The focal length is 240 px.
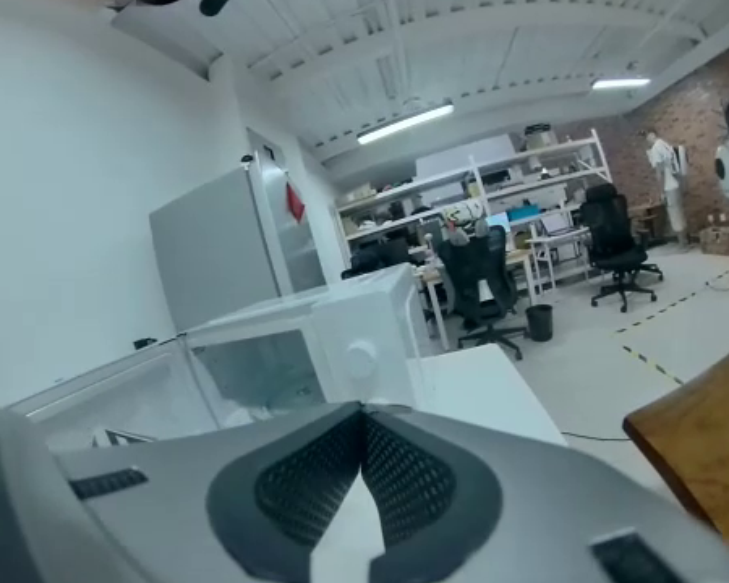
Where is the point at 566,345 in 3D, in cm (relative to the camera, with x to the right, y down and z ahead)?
(155.7, 43.4, 156.1)

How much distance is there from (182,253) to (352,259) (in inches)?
66.44

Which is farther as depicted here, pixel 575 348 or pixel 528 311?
pixel 528 311

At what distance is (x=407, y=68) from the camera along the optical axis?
6.401 feet

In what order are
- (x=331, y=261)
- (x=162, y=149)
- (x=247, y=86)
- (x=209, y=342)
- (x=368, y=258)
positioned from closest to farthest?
(x=209, y=342), (x=162, y=149), (x=247, y=86), (x=368, y=258), (x=331, y=261)

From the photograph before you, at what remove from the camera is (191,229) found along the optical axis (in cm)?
75.8

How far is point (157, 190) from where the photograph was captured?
0.908 meters

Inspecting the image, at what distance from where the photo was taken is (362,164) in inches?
134.46

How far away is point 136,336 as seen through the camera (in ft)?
2.396

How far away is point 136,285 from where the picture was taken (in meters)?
0.771

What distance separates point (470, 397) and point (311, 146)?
3721mm

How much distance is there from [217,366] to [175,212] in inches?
26.20

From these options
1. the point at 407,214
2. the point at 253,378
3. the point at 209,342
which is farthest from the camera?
the point at 407,214

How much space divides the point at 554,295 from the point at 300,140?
150.43 inches

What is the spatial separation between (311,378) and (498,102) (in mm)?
3977

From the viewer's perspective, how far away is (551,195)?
10.875ft

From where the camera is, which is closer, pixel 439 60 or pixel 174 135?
pixel 174 135

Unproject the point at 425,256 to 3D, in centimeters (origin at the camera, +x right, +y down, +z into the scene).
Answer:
(78.7, -44.9, 308.2)

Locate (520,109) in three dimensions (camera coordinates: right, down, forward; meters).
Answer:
(2.306, -2.646, 2.680)

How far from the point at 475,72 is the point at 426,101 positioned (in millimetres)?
733

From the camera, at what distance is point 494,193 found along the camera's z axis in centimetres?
268.6

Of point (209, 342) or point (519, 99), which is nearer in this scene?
point (209, 342)

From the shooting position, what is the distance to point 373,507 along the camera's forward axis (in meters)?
0.250
